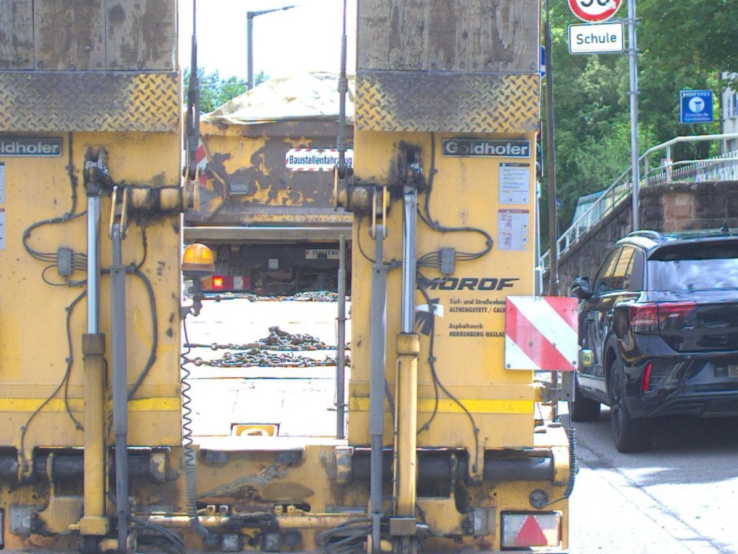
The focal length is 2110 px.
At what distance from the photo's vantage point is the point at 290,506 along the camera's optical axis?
8.56 meters

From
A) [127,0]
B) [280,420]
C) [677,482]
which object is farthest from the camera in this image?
[677,482]

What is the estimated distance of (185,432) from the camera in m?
8.25

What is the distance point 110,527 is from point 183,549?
0.29 m

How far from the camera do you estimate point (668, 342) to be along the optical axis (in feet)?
47.3

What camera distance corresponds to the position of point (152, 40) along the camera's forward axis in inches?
317

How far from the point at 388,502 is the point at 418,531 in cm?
17

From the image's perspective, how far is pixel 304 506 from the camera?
856 centimetres

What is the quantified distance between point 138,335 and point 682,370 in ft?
22.8

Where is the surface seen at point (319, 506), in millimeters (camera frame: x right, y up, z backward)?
(-203, -926, -8553)

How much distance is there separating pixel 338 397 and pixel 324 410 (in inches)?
13.4

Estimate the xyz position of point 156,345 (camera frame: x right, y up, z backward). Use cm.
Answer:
(-83, -27, -824)

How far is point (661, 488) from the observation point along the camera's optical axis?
43.2 ft

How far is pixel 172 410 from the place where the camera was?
27.2ft

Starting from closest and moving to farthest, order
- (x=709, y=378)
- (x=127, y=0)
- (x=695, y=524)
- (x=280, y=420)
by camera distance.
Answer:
(x=127, y=0), (x=280, y=420), (x=695, y=524), (x=709, y=378)

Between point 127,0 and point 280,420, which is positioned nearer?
point 127,0

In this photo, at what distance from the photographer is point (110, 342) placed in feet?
26.5

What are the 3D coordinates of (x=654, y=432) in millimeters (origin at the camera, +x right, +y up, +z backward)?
(1999, -1079, -14771)

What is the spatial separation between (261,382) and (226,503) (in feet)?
5.37

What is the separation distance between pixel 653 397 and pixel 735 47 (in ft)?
39.6

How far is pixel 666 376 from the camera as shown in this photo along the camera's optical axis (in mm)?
14504

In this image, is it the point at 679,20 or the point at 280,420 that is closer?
the point at 280,420
